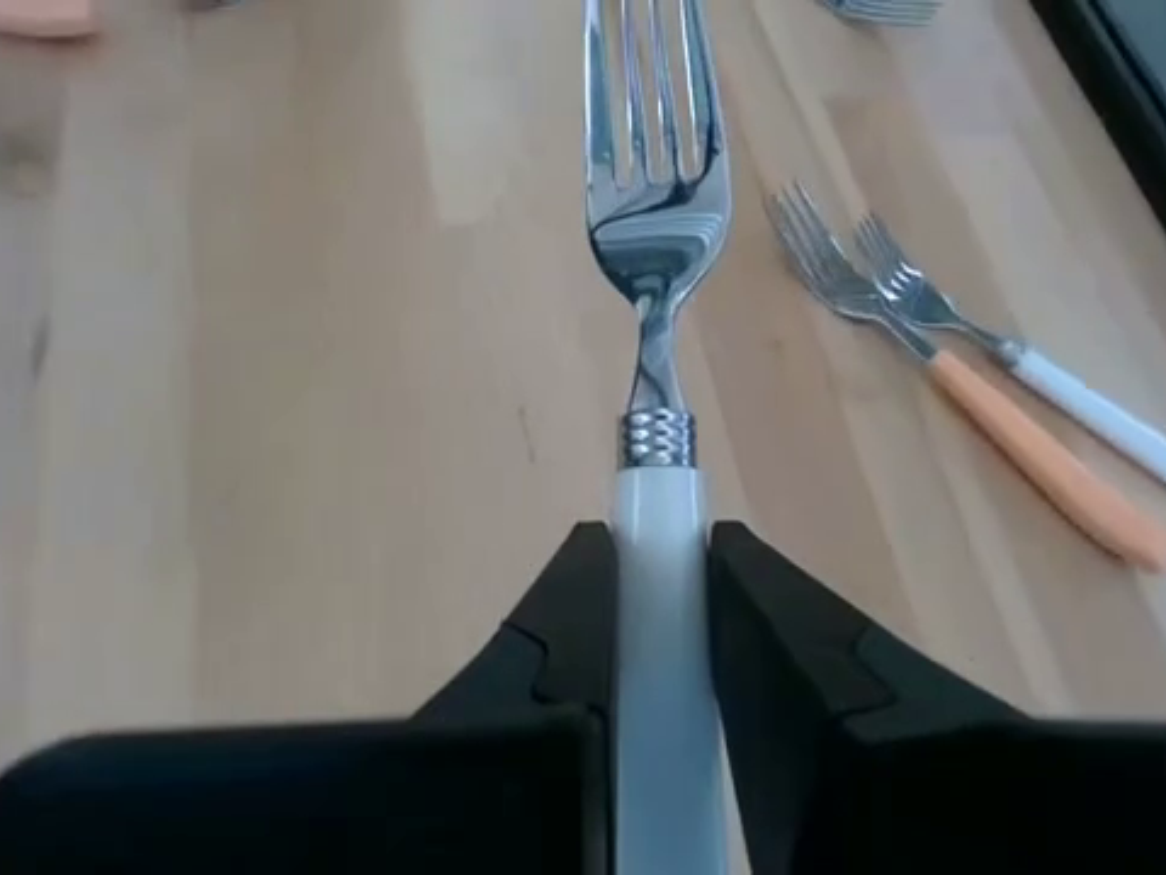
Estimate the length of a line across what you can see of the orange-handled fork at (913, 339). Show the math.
Physical span ≈ 20.6 cm
Edges: (767, 205), (1165, 569)
Apparent span = sqrt((1165 - 767)^2 + (569 - 205)^2) = 539 px
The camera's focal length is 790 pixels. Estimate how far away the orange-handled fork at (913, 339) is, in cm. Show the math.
Distance = focal length * physical span / apparent span = 790 * 20.6 / 539 = 30.2 cm
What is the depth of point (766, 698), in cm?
7.8
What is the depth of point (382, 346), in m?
0.287
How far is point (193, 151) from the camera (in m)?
0.311
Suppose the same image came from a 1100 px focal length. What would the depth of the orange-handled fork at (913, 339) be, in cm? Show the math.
Distance = focal length * physical span / apparent span = 1100 * 20.6 / 539 = 42.0 cm
